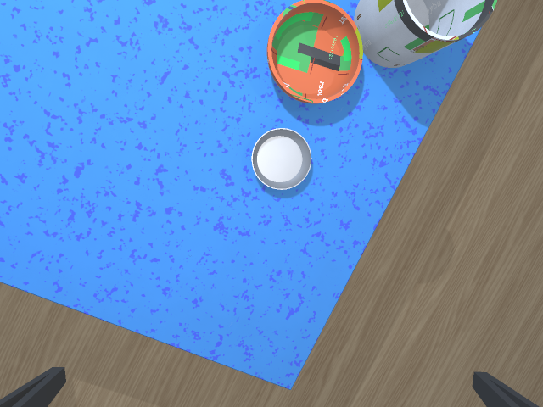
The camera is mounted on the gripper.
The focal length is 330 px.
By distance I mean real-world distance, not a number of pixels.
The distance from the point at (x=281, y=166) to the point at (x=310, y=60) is 0.126m.
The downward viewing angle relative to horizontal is 78°.
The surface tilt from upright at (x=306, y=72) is 90°.
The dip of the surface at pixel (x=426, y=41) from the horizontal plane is 90°.
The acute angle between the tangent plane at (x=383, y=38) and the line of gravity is 1°.
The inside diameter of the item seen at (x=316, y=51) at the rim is 0.097m.
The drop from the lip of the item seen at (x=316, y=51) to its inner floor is 0.028m.
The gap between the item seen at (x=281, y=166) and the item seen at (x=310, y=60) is 0.032m.
